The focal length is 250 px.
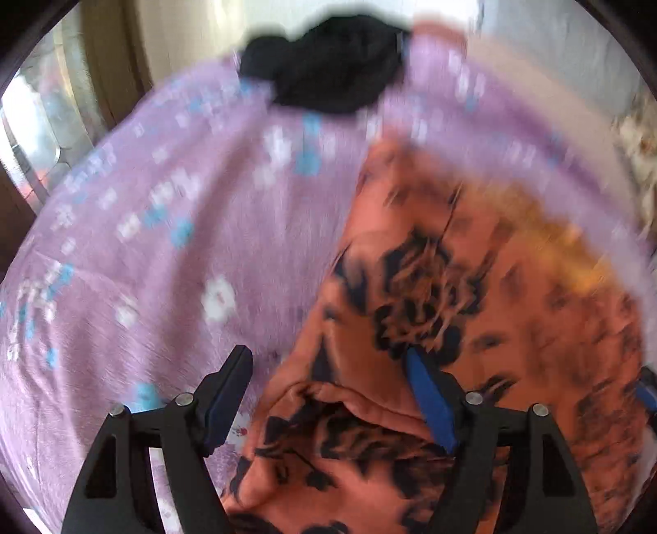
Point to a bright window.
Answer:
(32, 131)

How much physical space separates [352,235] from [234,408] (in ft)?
0.313

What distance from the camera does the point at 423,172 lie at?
6.26 inches

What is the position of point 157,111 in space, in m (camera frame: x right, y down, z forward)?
(-0.289, -0.291, 0.280)

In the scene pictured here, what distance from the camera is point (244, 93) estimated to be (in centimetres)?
28.7

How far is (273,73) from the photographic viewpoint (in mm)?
249

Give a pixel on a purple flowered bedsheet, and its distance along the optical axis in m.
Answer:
(156, 246), 0.152 m

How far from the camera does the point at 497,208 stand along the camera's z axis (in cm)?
17.5

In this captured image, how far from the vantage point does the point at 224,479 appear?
8.8 centimetres

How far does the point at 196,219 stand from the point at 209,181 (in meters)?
0.046

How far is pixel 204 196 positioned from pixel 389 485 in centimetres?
22.3

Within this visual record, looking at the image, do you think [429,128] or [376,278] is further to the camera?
[429,128]

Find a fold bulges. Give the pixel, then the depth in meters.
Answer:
(337, 410), 0.095 meters

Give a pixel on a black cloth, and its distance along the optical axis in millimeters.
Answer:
[328, 66], 242 millimeters

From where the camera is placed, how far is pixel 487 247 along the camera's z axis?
14.8cm

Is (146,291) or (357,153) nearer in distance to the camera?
(146,291)

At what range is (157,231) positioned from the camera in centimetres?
16.0

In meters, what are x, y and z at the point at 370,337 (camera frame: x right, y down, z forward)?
(0.018, 0.023, 0.104)

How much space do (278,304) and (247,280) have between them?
0.025m

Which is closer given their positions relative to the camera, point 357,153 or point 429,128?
point 357,153

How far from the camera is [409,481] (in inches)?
3.33
